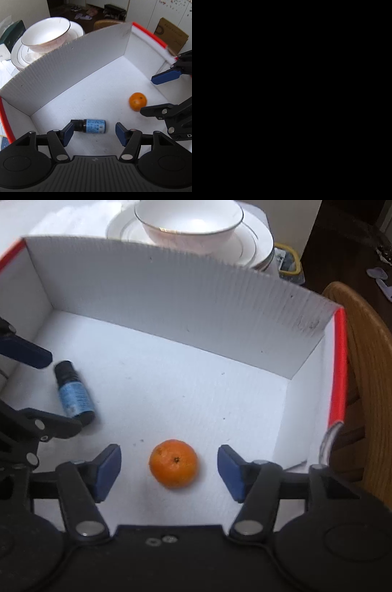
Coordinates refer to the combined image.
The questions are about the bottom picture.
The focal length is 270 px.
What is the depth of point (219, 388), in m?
0.245
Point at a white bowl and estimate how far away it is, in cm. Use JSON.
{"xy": [189, 218], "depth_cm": 26.9}
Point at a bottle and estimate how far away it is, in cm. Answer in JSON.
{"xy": [73, 392], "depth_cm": 21.7}
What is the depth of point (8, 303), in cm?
21.3
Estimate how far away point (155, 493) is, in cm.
20.5
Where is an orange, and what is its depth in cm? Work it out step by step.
Pixel: (174, 464)
Edges: (160, 443), (189, 485)
Span in the image = sqrt((189 - 160)^2 + (485 - 443)^2) = 51 px
Physical span ≈ 3.8 cm
Depth = focal length * physical span / span in the image = 270 * 3.8 / 51 = 20.1 cm
